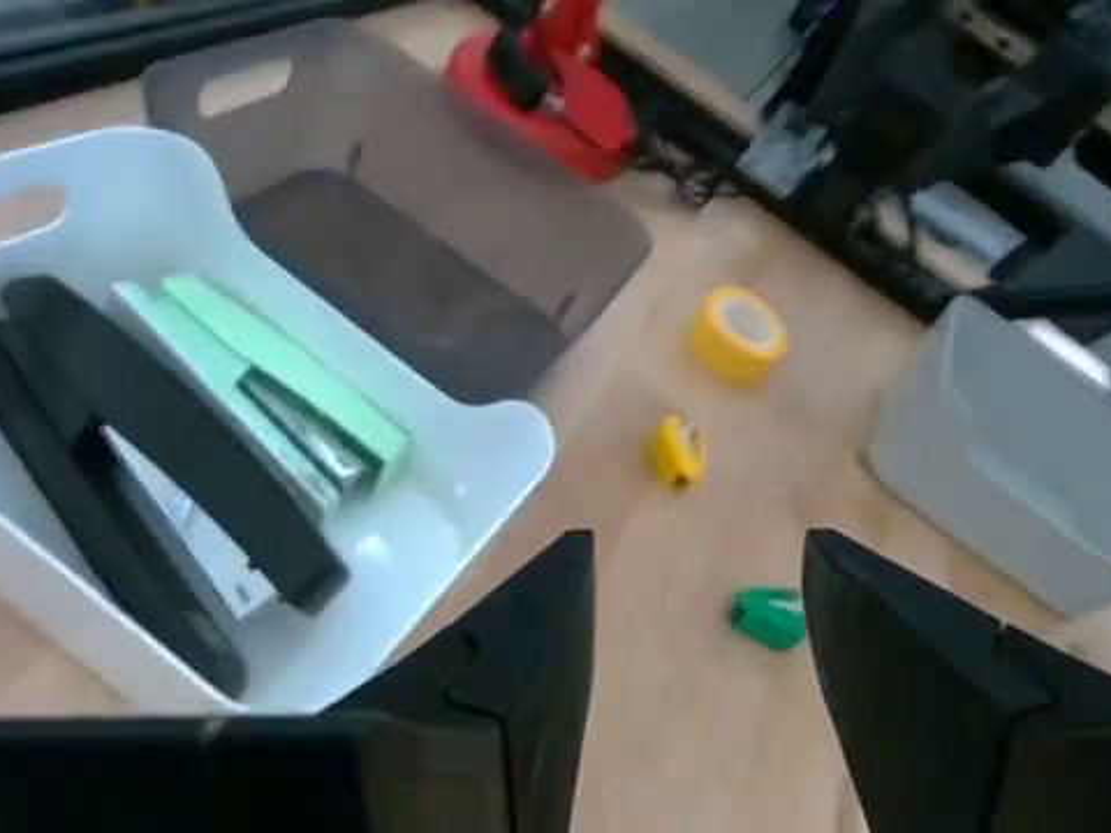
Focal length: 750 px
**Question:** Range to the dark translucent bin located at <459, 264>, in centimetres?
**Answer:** 42.0

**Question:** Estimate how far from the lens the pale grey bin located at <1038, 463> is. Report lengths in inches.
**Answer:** 21.7

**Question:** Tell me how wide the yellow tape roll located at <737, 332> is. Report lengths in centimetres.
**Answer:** 5.6

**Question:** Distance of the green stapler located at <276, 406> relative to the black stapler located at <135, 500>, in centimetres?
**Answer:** 6.2

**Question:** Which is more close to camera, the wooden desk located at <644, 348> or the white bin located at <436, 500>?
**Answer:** white bin

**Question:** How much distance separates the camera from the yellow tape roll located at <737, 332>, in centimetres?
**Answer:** 46.5

